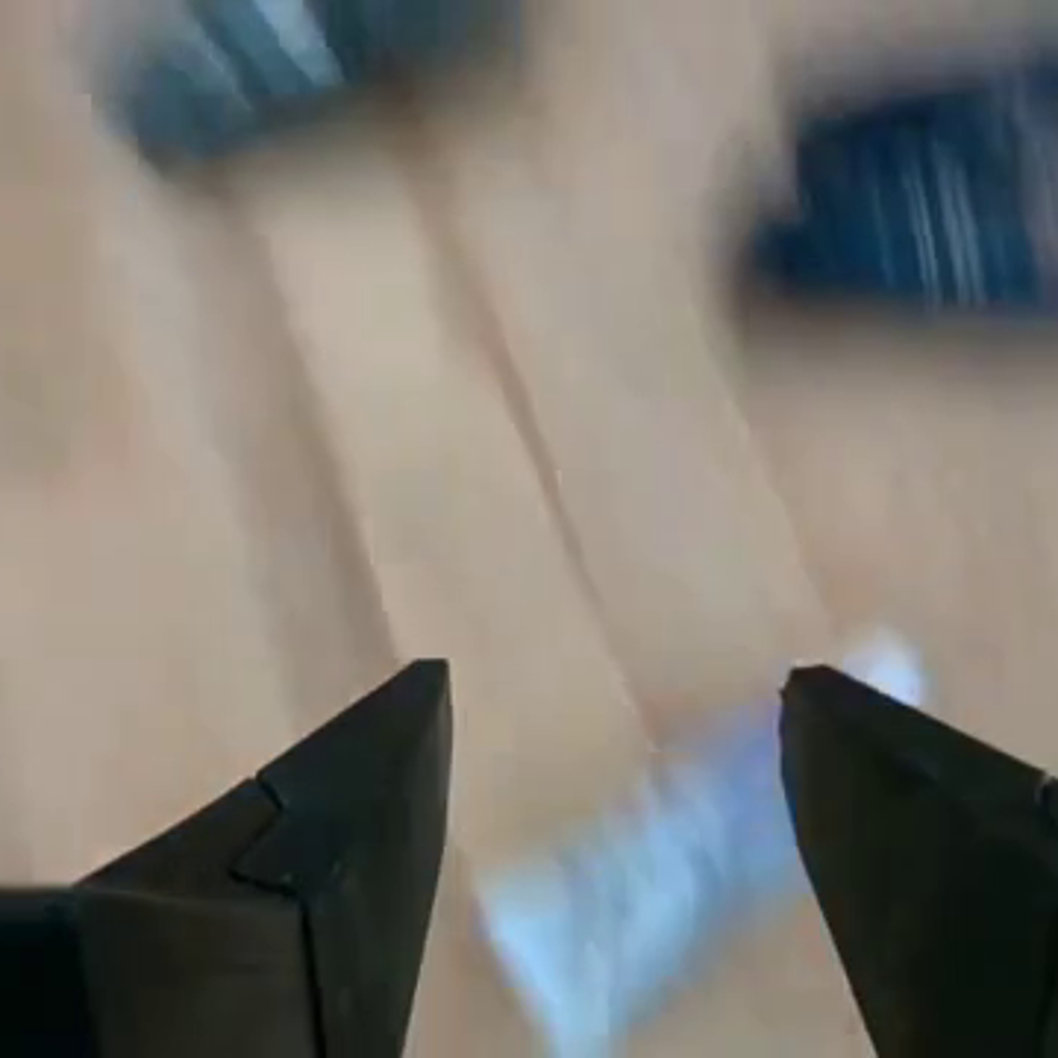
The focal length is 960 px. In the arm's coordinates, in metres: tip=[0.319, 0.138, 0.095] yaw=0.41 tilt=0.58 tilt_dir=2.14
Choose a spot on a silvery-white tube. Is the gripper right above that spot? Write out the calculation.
Silvery-white tube: at (677, 839)
Where the gripper would land: (616, 716)
Offset right in the picture: about 0.012 m
Offset up in the picture: about -0.025 m
Picture right, in the arm's axes = (cos(yaw), sin(yaw)) = (cos(0.41), sin(0.41)) = (0.917, 0.399)
Picture up, in the arm's axes = (-sin(yaw), cos(yaw)) = (-0.399, 0.917)
Move = offset right * picture right + offset up * picture up = 0.012 * (0.917, 0.399) + (-0.025) * (-0.399, 0.917) = (0.021, -0.018) m
New position = tip + move = (0.319, 0.138) + (0.021, -0.018) = (0.340, 0.120) m
Distance to move = sqrt(0.021^2 + (-0.018)^2) = 0.028 m
Lined up (within 0.02 m)? 0.028 >= 0.02, so no
